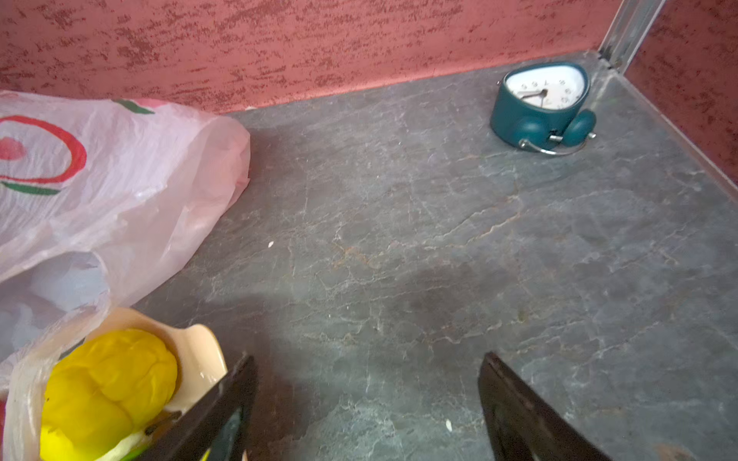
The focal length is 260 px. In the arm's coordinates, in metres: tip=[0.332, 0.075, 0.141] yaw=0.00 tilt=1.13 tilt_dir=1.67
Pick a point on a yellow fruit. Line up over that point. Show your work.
Yellow fruit: pixel (111, 383)
Going straight down, the gripper lands at: (396, 404)
Gap right in the picture ≈ -0.169 m
Gap up in the picture ≈ 0.008 m
Picture right, in the arm's axes = (cos(yaw), sin(yaw)) = (cos(0.00), sin(0.00)) = (1.000, 0.000)
Picture up, in the arm's axes = (-sin(yaw), cos(yaw)) = (0.000, 1.000)
Move = gap right × picture right + gap up × picture up = -0.169 × (1.000, 0.000) + 0.008 × (0.000, 1.000) = (-0.169, 0.008) m
New position = tip + move = (0.332, 0.075) + (-0.169, 0.008) = (0.163, 0.083) m
Distance to move = √((-0.169)² + 0.008²) = 0.169 m
Lined up to begin with (within 0.02 m)? 0.169 ≥ 0.02, so no
